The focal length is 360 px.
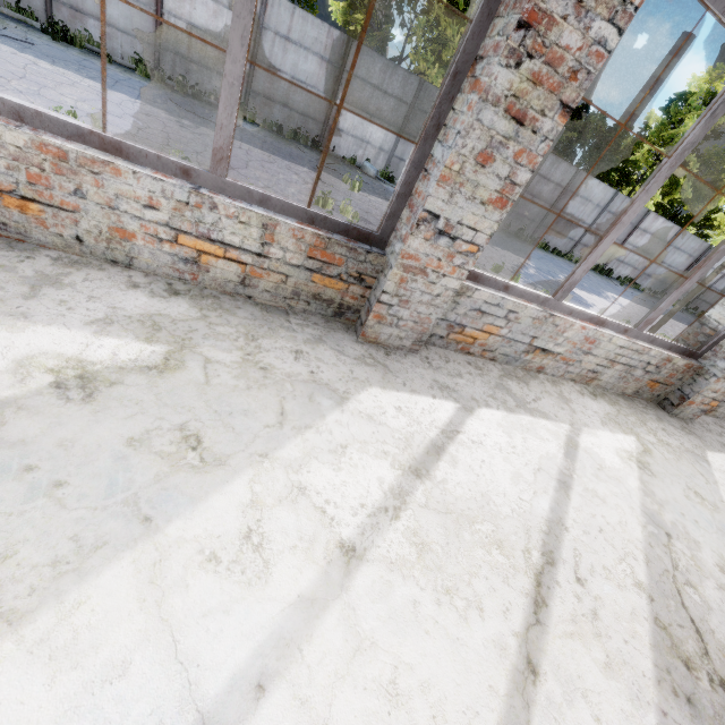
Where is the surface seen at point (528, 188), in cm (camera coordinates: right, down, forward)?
(810, -849, 1770)

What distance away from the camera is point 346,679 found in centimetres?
135

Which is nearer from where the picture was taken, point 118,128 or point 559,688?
point 559,688

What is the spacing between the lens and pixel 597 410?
3996mm

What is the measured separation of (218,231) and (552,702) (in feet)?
10.4

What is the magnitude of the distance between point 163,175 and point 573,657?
3546 mm

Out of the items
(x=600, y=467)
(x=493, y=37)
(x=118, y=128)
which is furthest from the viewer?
(x=118, y=128)

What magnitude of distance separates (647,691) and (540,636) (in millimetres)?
598

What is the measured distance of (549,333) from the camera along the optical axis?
12.2 feet

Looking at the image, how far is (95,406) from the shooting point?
5.73 ft

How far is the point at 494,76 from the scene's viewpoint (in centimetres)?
202

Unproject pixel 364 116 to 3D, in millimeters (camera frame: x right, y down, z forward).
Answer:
(69, -9962, 14656)

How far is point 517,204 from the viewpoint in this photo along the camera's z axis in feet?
55.7

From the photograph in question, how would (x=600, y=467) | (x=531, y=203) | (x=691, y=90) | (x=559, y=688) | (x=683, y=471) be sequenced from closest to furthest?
1. (x=559, y=688)
2. (x=600, y=467)
3. (x=683, y=471)
4. (x=531, y=203)
5. (x=691, y=90)

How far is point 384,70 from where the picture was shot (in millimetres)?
13781

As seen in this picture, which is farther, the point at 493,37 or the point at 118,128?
the point at 118,128

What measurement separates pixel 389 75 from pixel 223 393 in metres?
16.4

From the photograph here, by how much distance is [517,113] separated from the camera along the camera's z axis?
216 cm

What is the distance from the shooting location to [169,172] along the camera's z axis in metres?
2.35

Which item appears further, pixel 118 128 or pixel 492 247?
pixel 492 247

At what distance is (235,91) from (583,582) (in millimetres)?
3546

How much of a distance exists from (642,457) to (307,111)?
16.0 meters

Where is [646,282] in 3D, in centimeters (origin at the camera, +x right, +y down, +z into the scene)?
(1796, -505, 2294)
